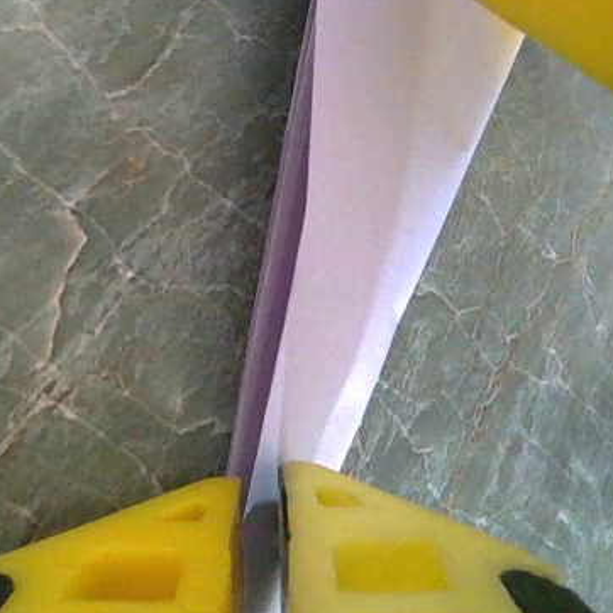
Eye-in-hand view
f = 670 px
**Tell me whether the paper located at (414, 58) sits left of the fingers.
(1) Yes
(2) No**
(2)

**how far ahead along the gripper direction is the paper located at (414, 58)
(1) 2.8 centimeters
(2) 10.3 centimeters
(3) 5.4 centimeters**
(3)

